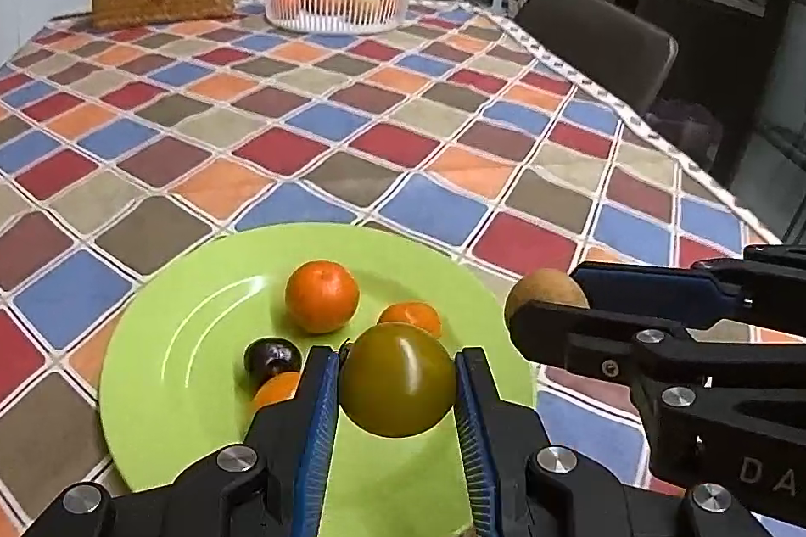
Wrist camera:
- A gripper sweeps horizontally across the image from the left edge to the right edge. Which does it pass first, the round green fruit near [400, 379] or the dark plum?
- The dark plum.
- From the camera's view, which way should the round green fruit near [400, 379] not be slid if it is meant to get closer to the dark plum sideways: left or right?
- Right.
- Moving straight at a fixed speed, which of the round green fruit near [400, 379] or the dark plum would take the camera more seconds to touch?
- The dark plum.
